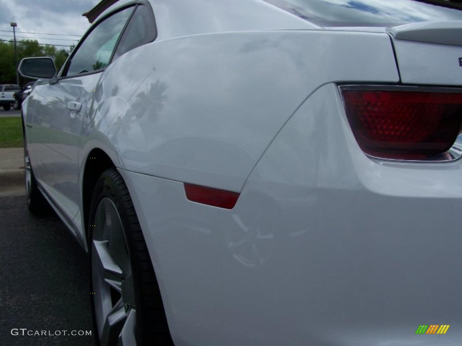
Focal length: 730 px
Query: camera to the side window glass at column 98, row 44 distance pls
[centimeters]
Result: 364.6 centimeters.
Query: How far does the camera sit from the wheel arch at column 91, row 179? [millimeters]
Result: About 3069 millimeters from the camera.
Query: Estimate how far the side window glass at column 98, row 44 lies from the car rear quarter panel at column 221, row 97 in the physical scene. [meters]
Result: I get 1.564 meters.
